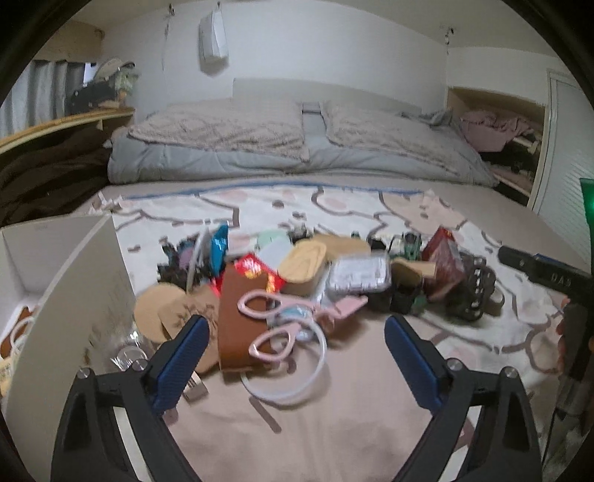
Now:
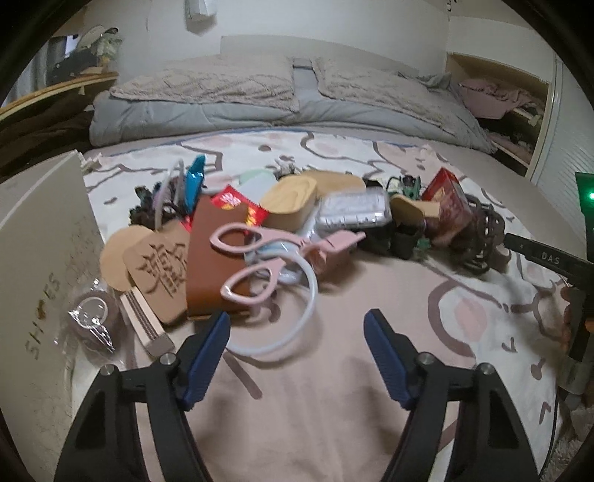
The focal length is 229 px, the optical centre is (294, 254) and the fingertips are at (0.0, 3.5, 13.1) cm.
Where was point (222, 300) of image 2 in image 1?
[250, 357]
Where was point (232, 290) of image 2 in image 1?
[258, 349]
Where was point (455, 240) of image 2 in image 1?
[449, 295]
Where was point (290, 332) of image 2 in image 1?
[305, 381]
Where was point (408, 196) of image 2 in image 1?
[409, 255]
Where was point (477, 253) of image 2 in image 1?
[472, 302]
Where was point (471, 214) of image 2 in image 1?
[463, 272]
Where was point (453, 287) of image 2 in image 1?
[446, 337]
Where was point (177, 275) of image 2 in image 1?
[208, 332]
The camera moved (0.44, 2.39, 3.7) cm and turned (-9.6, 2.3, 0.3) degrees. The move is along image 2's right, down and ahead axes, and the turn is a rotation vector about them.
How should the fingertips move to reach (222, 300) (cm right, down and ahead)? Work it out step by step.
Same point in image 1: (250, 357)
Lens distortion: too large to triangulate
Depth by eye ≈ 14.4 cm
Right of the camera ≈ -4.8 cm
Down from the camera ≈ 3.0 cm
Offset = (right, down, depth) - fingertips = (-4.8, 3.0, 14.4) - (0.0, 3.5, 13.1) = (-4.8, -0.5, 1.3) cm
Would closing now pinch that exact spot? maybe
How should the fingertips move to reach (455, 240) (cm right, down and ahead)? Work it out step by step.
Same point in image 1: (449, 295)
Lens distortion: noticeable, but triangulation still works here
With the camera's turn undone = (449, 295) rotated by (9.6, -2.3, -0.3) degrees = (434, 255)
Disparity in x = 434 - 455 = -21 px
Pixels from centre = 434 - 294 = 140 px
Depth = (focal length * move right - pixels from centre * move ahead) / disparity = (229 * 0.44 - 140 * 3.7) / (-21) = (100.76 - 518) / (-21) = -417.24 / (-21) = 19.9 cm
Right of the camera ≈ 17.1 cm
Down from the camera ≈ -1.5 cm
Offset = (right, down, depth) - fingertips = (17.1, -1.5, 19.9) - (0.0, 3.5, 13.1) = (17.1, -5.0, 6.8) cm
Would closing now pinch that exact spot? no
